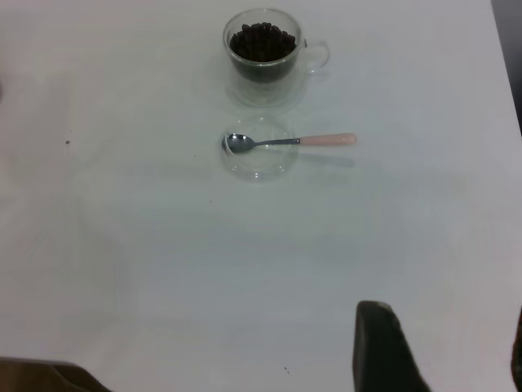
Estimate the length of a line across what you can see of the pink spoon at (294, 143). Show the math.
Actual size ≈ 14.7 cm
Edge pixels: (222, 143), (355, 143)
Size in pixels = 355 − 222 = 133 px
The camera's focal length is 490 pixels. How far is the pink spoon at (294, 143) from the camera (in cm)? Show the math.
Depth = focal length × actual size / size in pixels = 490 × 14.7 / 133 = 54.2 cm
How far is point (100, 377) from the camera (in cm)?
44.2
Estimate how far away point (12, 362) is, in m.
0.453
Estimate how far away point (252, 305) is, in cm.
46.9
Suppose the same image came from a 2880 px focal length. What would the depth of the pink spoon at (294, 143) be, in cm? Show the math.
Depth = focal length × actual size / size in pixels = 2880 × 14.7 / 133 = 318.3 cm
